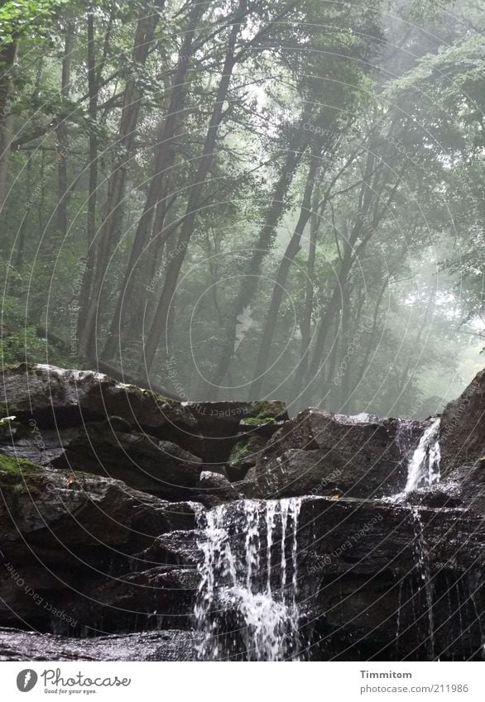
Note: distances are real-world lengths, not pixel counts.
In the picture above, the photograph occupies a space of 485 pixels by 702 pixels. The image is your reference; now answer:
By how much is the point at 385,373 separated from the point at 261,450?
99.2ft

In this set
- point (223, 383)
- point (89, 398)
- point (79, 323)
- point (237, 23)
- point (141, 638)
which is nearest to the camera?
point (141, 638)

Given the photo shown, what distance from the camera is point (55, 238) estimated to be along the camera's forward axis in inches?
1106

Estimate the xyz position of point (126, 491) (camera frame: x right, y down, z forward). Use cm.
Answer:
(-180, 218, 1045)

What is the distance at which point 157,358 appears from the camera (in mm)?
32125

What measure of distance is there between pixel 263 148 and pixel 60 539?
2570cm

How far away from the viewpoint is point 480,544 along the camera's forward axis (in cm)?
959

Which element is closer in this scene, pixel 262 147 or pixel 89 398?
pixel 89 398

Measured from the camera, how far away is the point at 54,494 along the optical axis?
979 centimetres

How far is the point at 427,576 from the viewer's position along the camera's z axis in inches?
376

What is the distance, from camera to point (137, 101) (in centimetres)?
2189

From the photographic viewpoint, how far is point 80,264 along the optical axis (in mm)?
24625

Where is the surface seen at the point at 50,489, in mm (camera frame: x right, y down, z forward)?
(-2796, 2021, 9812)

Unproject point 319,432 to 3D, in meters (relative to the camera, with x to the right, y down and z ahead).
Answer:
(1.52, 1.61, 13.28)

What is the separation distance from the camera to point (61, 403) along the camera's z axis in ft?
41.1

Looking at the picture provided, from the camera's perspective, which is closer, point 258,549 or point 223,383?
point 258,549

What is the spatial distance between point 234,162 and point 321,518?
23.6 meters

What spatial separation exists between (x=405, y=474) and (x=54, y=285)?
1705 cm

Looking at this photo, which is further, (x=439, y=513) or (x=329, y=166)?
(x=329, y=166)

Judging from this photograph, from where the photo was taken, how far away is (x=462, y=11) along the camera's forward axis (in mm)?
37344

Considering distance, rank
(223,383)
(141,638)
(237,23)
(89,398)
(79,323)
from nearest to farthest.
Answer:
(141,638) < (89,398) < (79,323) < (237,23) < (223,383)

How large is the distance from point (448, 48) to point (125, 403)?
2913 cm

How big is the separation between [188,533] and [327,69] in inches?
1011
